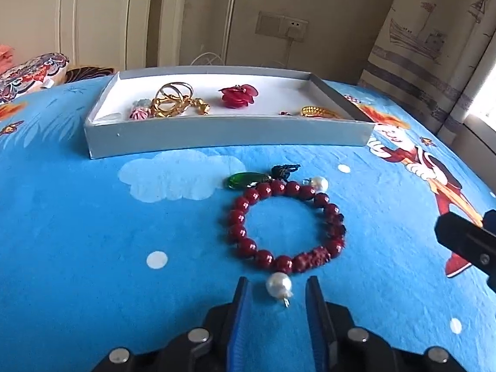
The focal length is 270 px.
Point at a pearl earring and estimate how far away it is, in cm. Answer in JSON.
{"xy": [279, 285], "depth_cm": 13.4}
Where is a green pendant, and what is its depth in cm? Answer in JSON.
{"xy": [242, 180], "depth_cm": 19.1}
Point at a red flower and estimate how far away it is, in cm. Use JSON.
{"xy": [237, 95], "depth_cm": 27.1}
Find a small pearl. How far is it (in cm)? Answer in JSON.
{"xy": [319, 183], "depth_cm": 20.1}
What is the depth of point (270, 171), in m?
0.214
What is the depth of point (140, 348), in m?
0.103
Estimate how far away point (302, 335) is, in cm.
12.7
